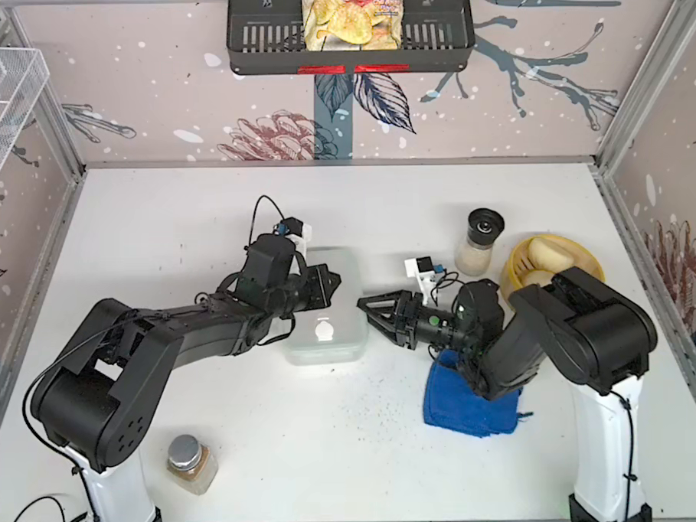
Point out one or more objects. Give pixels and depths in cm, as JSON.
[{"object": "salt grinder black top", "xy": [485, 226], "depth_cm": 97.7}, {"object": "small jar silver lid", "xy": [185, 452], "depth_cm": 74.0}]
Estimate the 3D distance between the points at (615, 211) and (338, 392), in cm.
72.6
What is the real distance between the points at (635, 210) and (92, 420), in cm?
113.6
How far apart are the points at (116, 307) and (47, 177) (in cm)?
75.6
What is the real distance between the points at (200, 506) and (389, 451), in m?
0.289
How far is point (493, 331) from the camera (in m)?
0.807
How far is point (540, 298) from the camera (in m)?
0.623
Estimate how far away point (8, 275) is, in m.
1.030
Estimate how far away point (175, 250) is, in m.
1.078
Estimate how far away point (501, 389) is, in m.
0.775
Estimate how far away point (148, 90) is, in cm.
113.7
